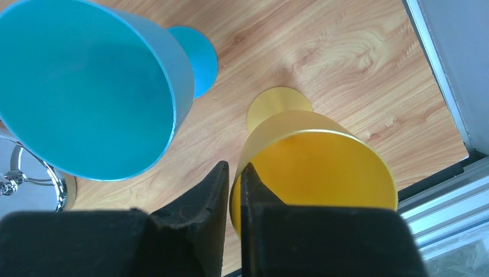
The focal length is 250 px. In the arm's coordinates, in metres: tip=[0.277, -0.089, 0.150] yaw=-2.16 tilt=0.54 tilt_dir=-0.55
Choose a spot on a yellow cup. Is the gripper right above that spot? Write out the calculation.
Yellow cup: at (320, 168)
Spot straight below the gripper: (240, 112)
Gap right in the picture ≈ 0.061 m
Gap up in the picture ≈ -0.016 m
Picture right, in the arm's axes = (cos(yaw), sin(yaw)) = (cos(-2.16), sin(-2.16)) = (-0.556, -0.831)
Picture up, in the arm's axes = (-sin(yaw), cos(yaw)) = (0.831, -0.556)
Move = gap right × picture right + gap up × picture up = 0.061 × (-0.556, -0.831) + (-0.016) × (0.831, -0.556) = (-0.047, -0.042) m
New position = tip + move = (0.277, -0.089) + (-0.047, -0.042) = (0.230, -0.131) m
Length of the move = √((-0.047)² + (-0.042)²) = 0.063 m
Lined up (within 0.02 m)? 0.063 ≥ 0.02, so no
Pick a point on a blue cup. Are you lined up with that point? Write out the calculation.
Blue cup: at (106, 75)
Spot straight below the gripper: (240, 112)
Gap right in the picture ≈ -0.086 m
Gap up in the picture ≈ 0.051 m
Picture right, in the arm's axes = (cos(yaw), sin(yaw)) = (cos(-2.16), sin(-2.16)) = (-0.556, -0.831)
Picture up, in the arm's axes = (-sin(yaw), cos(yaw)) = (0.831, -0.556)
Move = gap right × picture right + gap up × picture up = -0.086 × (-0.556, -0.831) + 0.051 × (0.831, -0.556) = (0.090, 0.043) m
New position = tip + move = (0.277, -0.089) + (0.090, 0.043) = (0.367, -0.046) m
Length of the move = √(0.090² + 0.043²) = 0.100 m
Lined up (within 0.02 m)? 0.100 ≥ 0.02, so no
